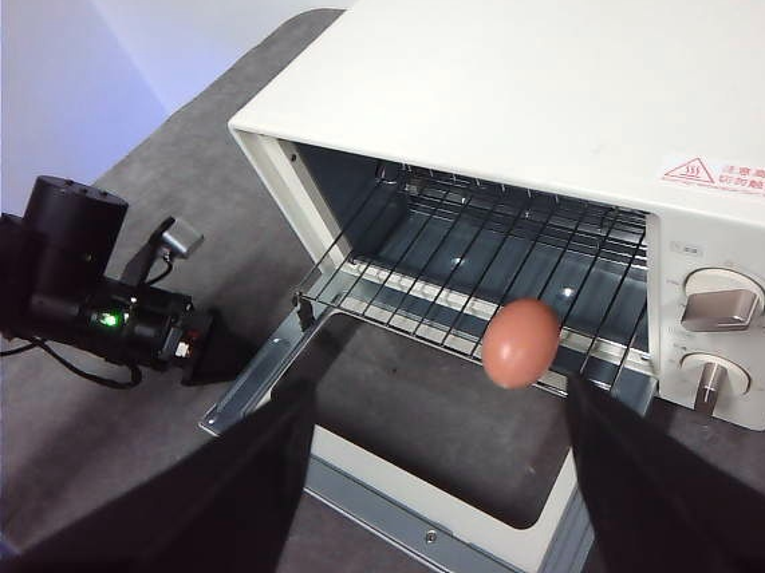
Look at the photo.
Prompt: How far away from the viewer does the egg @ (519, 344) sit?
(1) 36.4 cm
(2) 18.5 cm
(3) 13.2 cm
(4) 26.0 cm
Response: (1) 36.4 cm

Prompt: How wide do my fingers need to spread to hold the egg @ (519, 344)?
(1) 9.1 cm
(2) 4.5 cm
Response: (2) 4.5 cm

